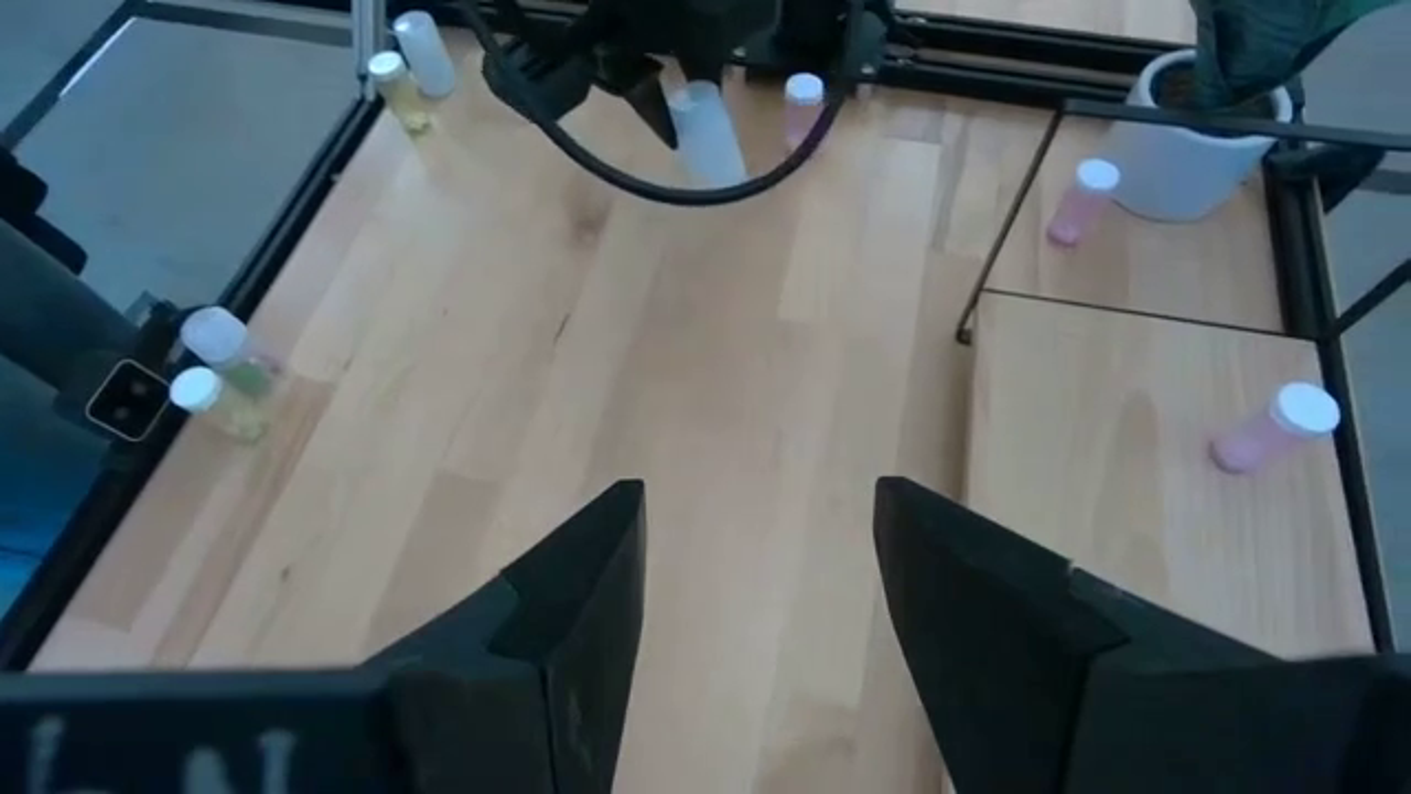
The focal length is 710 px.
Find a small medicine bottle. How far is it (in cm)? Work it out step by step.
Position in the image: (217, 404)
Endpoints: (177, 378), (265, 429)
Size in the image = √((265 − 177)² + (429 − 378)²) = 102 px
Real size ≈ 6.5 cm
Depth = focal length × real size / size in the image = 710 × 6.5 / 102 = 45.2 cm
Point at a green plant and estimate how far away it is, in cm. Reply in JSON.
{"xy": [1262, 36], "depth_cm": 40.8}
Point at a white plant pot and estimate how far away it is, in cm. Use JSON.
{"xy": [1182, 166], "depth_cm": 48.4}
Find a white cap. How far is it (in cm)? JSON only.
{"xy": [1306, 411], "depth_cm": 33.6}
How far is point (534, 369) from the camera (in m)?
0.495
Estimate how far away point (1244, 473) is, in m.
0.386
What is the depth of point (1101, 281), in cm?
50.4
